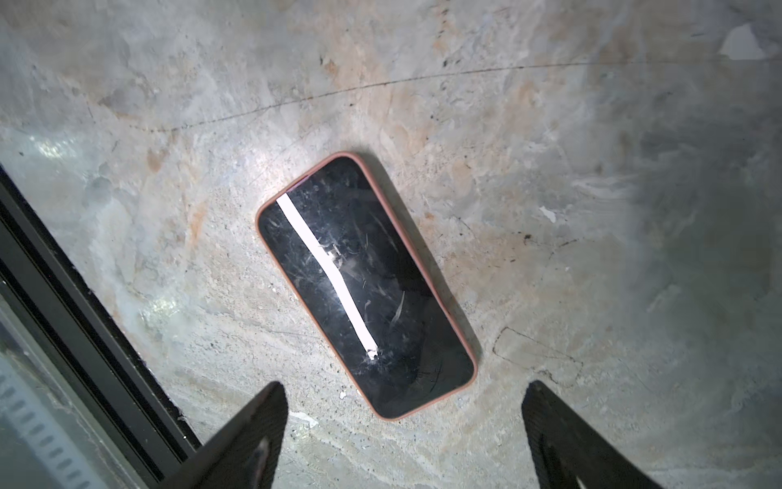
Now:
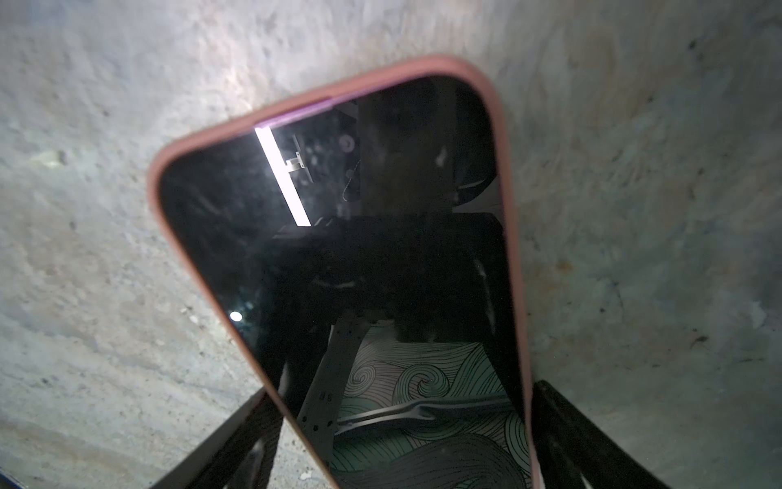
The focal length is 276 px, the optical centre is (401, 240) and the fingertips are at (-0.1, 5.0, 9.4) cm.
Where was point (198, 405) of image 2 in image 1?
[280, 346]
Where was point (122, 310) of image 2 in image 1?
[245, 292]
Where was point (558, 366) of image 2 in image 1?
[456, 275]
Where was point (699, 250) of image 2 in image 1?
[490, 189]
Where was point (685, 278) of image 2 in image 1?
[493, 205]
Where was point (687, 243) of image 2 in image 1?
[482, 188]
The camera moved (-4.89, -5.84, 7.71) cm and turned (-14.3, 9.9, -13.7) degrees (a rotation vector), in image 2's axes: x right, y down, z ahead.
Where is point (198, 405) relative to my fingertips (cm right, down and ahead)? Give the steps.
In image 1: (280, 346)
Lens distortion: small
Without the rotation = (280, 346) rotated by (14.3, -9.9, 13.7) degrees = (211, 241)
Disparity in y = 241 - 405 = -164 px
Pixels from centre = 241 - 240 = 1 px
Depth = (focal length * move down - pixels from centre * move ahead) / disparity = (276 * (-5.84) - 1 * 7.71) / (-164) = (-1611.84 - 7.71) / (-164) = -1619.55 / (-164) = 9.9 cm
Right of the camera ~ -7.3 cm
Down from the camera ~ 5.6 cm
From the fingertips = (right, down, depth) - fingertips = (-7.3, 5.6, 9.9) - (-0.1, 5.0, 9.4) = (-7.2, 0.6, 0.5) cm
Between the fingers? no
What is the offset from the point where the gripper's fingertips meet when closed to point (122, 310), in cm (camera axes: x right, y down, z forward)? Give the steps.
In image 1: (245, 292)
Lens distortion: small
Without the rotation = (245, 292) rotated by (14.3, -9.9, 13.7) degrees = (174, 176)
Disparity in y = 176 - 310 = -134 px
Pixels from centre = 176 - 240 = -64 px
Depth = (focal length * move down - pixels from centre * move ahead) / disparity = (276 * (-5.84) - (-64) * 7.71) / (-134) = (-1611.84 - (-493.44)) / (-134) = -1118.4 / (-134) = 8.3 cm
Right of the camera = (x - centre x) * depth / focal length = (122 - 401) * 8.3 / 276 = -8.4 cm
Down from the camera = (y - centre y) * depth / focal length = (310 - 240) * 8.3 / 276 = 2.1 cm
From the fingertips = (right, down, depth) - fingertips = (-8.4, 2.1, 8.3) - (-0.1, 5.0, 9.4) = (-8.3, -2.9, -1.1) cm
Between the fingers? no
